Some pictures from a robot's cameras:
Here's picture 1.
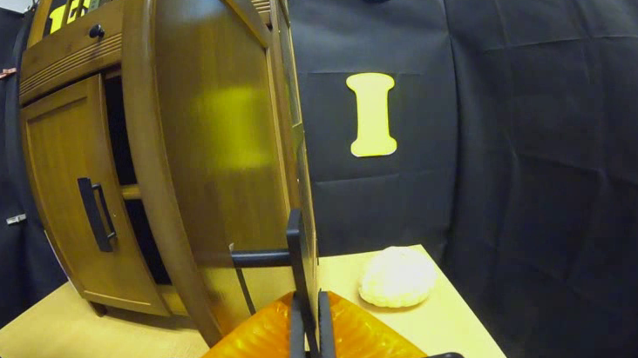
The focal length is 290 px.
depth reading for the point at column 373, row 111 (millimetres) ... 903
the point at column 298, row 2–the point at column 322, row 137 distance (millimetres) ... 561
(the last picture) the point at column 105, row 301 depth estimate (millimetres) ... 415
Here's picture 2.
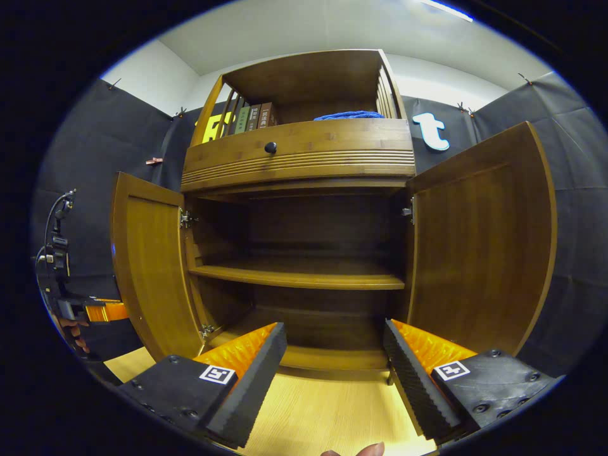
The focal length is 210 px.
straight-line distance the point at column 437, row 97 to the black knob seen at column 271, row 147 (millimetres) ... 1316
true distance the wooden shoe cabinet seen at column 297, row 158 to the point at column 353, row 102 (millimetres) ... 647
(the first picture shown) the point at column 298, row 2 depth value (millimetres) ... 785
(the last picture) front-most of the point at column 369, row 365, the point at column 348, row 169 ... point at column 348, row 169
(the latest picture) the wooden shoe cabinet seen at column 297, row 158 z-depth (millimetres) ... 379
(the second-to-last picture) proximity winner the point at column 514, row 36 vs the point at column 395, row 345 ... point at column 395, row 345
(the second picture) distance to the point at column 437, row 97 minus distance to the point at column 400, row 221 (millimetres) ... 429
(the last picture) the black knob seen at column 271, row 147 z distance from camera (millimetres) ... 373
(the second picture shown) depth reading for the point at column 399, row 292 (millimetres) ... 413
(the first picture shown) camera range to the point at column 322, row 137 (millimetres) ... 907
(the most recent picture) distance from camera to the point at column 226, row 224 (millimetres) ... 638
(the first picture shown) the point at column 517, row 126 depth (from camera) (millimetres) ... 679
